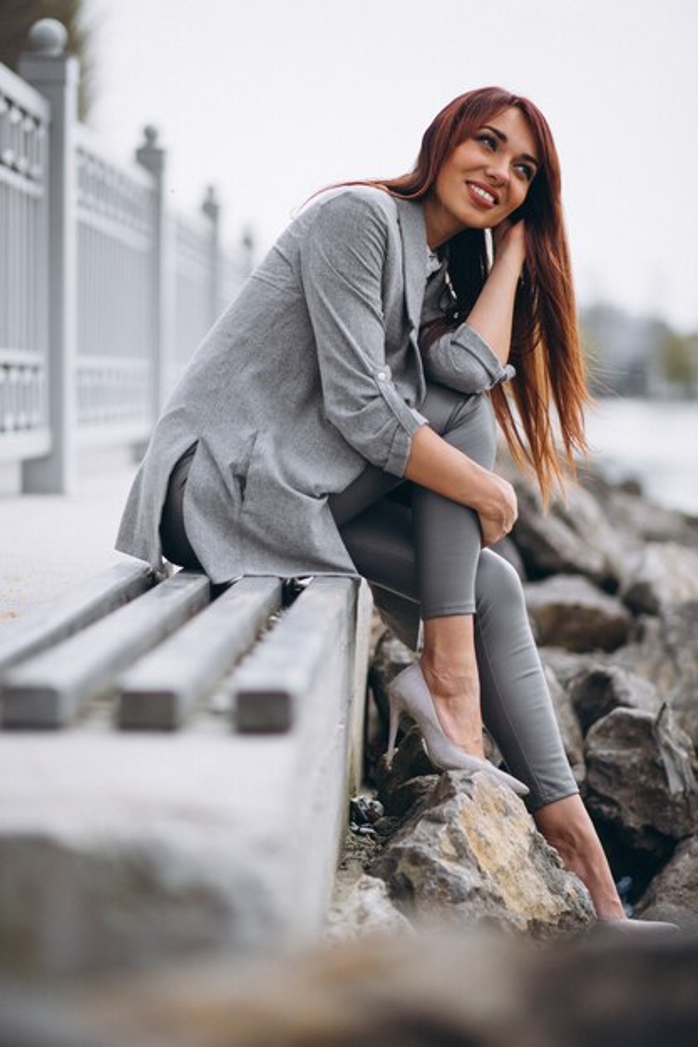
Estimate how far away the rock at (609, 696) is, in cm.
464.1
